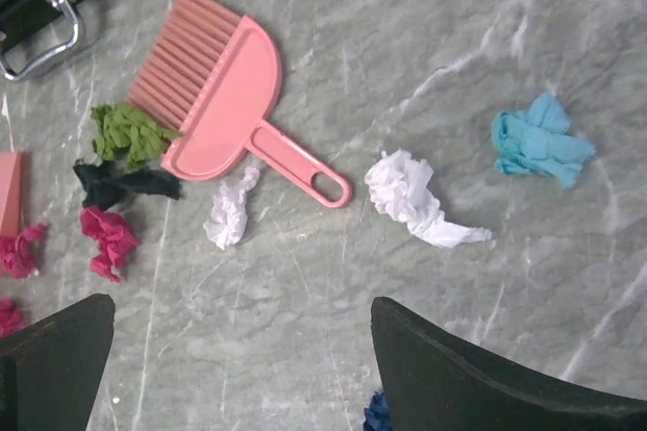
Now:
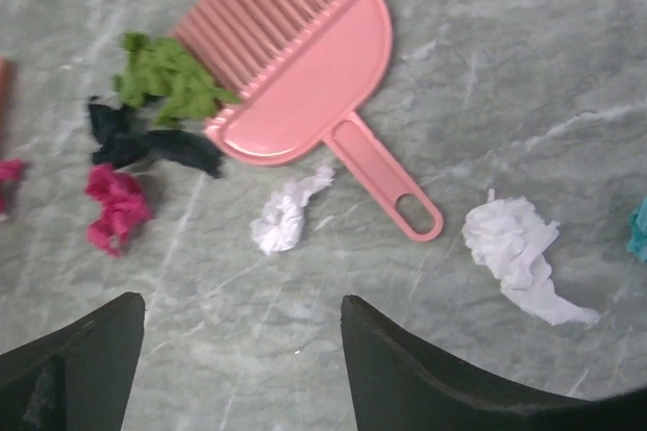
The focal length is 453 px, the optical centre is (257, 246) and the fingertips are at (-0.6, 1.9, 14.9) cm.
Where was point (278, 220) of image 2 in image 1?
[226, 219]
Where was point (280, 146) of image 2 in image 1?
[217, 162]
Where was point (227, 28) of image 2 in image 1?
[162, 84]
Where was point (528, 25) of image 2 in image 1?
[376, 17]
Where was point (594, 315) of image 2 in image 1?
[485, 233]
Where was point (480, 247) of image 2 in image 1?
[380, 199]
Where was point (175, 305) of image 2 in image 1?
[168, 311]
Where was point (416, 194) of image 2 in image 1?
[324, 171]
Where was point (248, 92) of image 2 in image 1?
[184, 126]
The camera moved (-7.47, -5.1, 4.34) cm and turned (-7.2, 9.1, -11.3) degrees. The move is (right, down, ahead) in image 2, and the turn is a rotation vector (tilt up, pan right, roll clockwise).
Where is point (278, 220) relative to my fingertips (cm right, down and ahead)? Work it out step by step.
In image 1: (226, 219)
Lens distortion: small
Without the rotation = (226, 219) rotated by (7.2, -9.1, 11.3) degrees = (164, 147)
Parallax in x = 164 - 278 = -114 px
Pixels from centre = 164 - 257 = -93 px
Depth = (focal length * move right - pixels from centre * move ahead) / parallax = (453 * (-7.47) - (-93) * 4.34) / (-114) = (-3383.91 - (-403.62)) / (-114) = -2980.29 / (-114) = 26.1 cm
Right of the camera = (x - centre x) * depth / focal length = (278 - 257) * 26.1 / 453 = 1.2 cm
Down from the camera = (y - centre y) * depth / focal length = (220 - 246) * 26.1 / 453 = -1.5 cm
Offset = (right, down, depth) - fingertips = (1.2, -1.5, 26.1) - (-0.6, 1.9, 14.9) = (1.8, -3.4, 11.2) cm
Between the fingers? no
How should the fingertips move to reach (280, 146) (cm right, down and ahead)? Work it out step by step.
In image 1: (217, 162)
Lens distortion: small
Without the rotation = (217, 162) rotated by (7.2, -9.1, 11.3) degrees = (165, 85)
Parallax in x = 165 - 280 = -115 px
Pixels from centre = 165 - 257 = -92 px
Depth = (focal length * move right - pixels from centre * move ahead) / parallax = (453 * (-7.47) - (-92) * 4.34) / (-115) = (-3383.91 - (-399.28)) / (-115) = -2984.63 / (-115) = 26.0 cm
Right of the camera = (x - centre x) * depth / focal length = (280 - 257) * 26.0 / 453 = 1.3 cm
Down from the camera = (y - centre y) * depth / focal length = (146 - 246) * 26.0 / 453 = -5.7 cm
Offset = (right, down, depth) - fingertips = (1.3, -5.7, 26.0) - (-0.6, 1.9, 14.9) = (1.9, -7.6, 11.1) cm
Between the fingers? no
